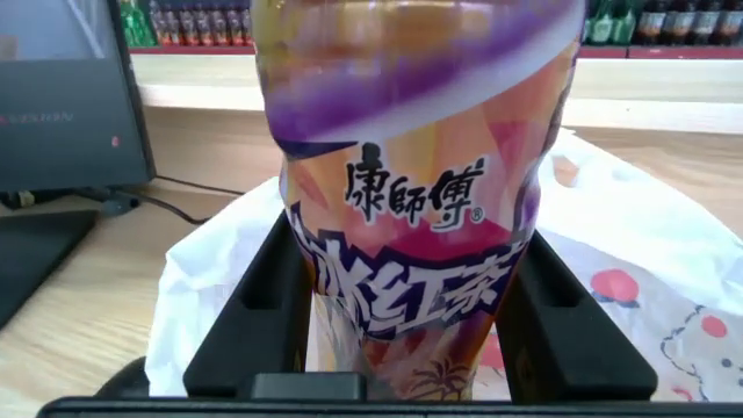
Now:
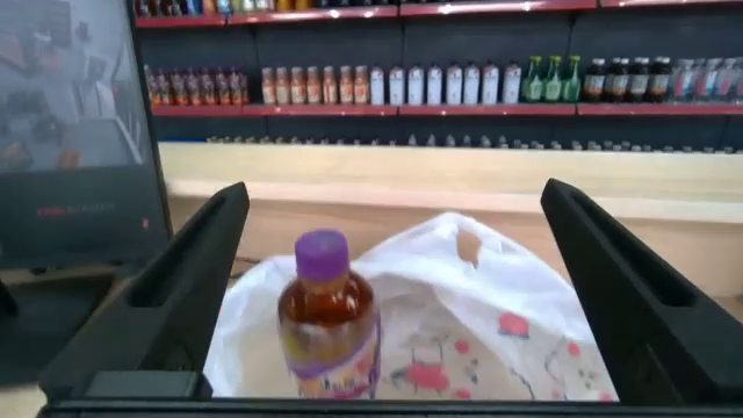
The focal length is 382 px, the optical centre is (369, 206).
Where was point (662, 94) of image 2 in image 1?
[732, 35]
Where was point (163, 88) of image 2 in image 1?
[172, 27]
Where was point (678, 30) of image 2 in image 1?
out of view
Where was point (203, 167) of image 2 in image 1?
[190, 73]
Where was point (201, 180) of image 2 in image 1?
[184, 85]
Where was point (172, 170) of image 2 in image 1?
[149, 75]
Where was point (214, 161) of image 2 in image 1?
[204, 67]
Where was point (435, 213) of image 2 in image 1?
hidden
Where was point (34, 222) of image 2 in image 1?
out of view
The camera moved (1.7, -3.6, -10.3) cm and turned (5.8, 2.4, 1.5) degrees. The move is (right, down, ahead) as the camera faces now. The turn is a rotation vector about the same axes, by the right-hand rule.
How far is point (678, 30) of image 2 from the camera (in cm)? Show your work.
In image 1: out of view, so can't triangulate
Depth by eye ≈ 160.9 cm
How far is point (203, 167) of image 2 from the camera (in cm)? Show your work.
In image 1: (190, 73)
Lens distortion: small
Corrected for the turn = (190, 73) rotated by (-5.8, -2.4, -1.5) degrees = (173, 118)
Parallax in y = 118 - 167 = -49 px
Pixels from centre = 118 - 206 = -88 px
Depth = (focal length × move down - pixels from centre × move ahead) / parallax = (382 × (-3.6) - (-88) × (-10.3)) / (-49) = (-1375.2 - 906.4) / (-49) = -2281.6 / (-49) = 46.6 cm
